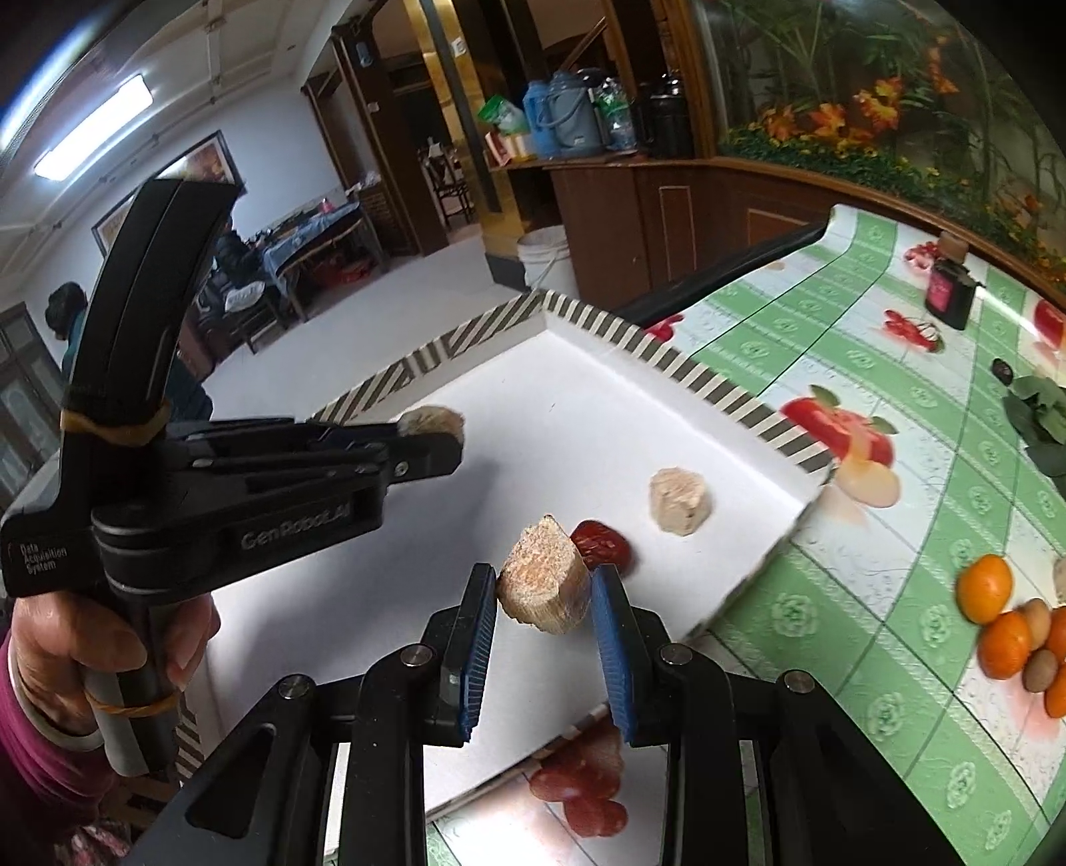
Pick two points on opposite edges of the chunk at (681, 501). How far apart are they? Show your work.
True size ≈ 3.1 cm
Endpoints: (681, 467), (681, 536)
Apparent size = 536 - 467 = 69 px
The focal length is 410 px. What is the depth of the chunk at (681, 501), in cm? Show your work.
Depth = focal length * true size / apparent size = 410 * 3.1 / 69 = 18.4 cm
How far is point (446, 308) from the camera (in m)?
2.25
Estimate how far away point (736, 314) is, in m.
0.29
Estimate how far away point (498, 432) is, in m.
0.24
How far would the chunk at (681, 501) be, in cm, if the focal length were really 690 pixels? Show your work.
Depth = focal length * true size / apparent size = 690 * 3.1 / 69 = 31.0 cm
